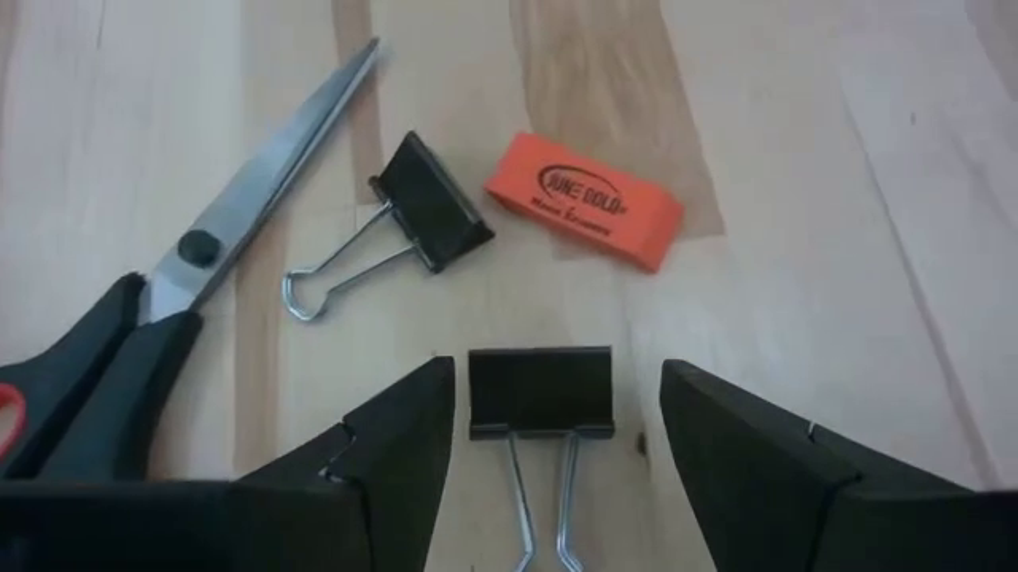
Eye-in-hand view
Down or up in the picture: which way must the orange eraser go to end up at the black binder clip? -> Down.
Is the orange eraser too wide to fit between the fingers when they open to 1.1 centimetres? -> Yes.
